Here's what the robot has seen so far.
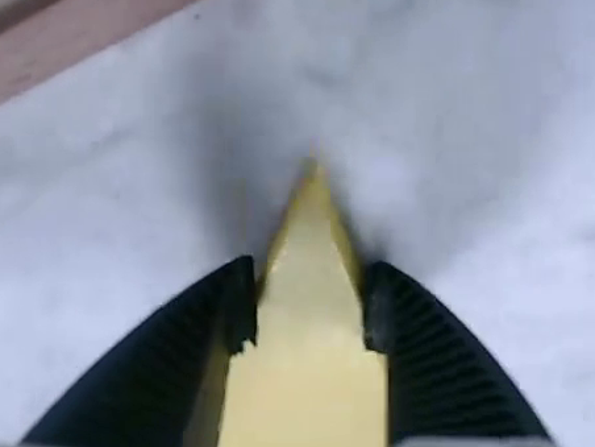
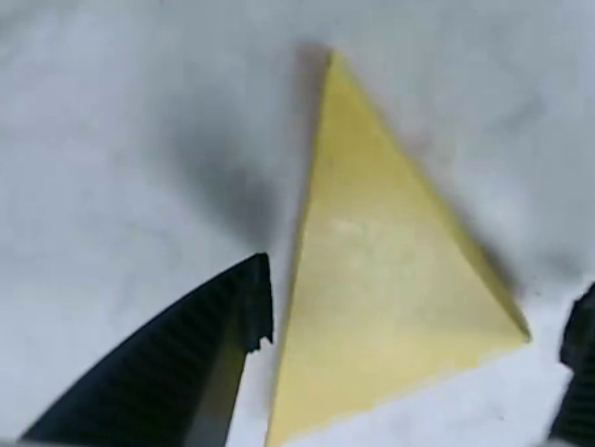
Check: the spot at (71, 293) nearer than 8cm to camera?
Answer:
No.
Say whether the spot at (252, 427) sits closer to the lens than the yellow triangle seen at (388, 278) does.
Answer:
No.
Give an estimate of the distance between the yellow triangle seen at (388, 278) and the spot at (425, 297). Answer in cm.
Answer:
1.0
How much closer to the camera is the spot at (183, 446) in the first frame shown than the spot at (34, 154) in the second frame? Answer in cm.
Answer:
4.9
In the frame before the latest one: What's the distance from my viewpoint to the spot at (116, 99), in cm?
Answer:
12.4
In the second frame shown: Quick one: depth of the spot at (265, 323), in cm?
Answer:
13.1
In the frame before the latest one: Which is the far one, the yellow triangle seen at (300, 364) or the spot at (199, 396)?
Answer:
yellow triangle seen at (300, 364)
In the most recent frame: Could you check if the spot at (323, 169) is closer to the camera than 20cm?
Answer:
Yes.
